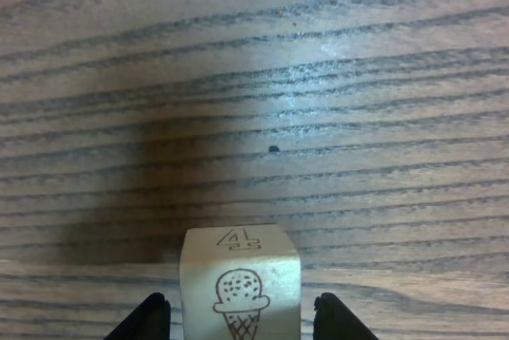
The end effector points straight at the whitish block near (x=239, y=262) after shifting zero centimetres right and two centimetres up.
